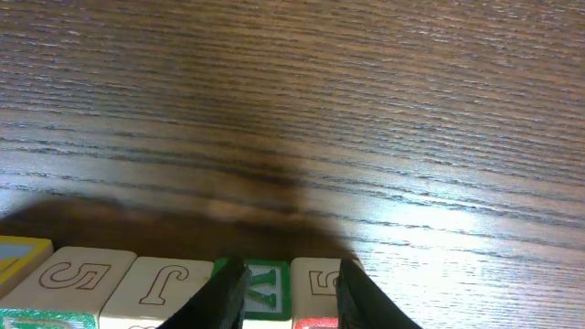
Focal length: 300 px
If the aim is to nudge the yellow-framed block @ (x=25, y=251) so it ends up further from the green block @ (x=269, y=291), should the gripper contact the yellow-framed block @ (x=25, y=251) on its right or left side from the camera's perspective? right
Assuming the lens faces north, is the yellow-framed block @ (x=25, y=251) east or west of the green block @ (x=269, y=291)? west
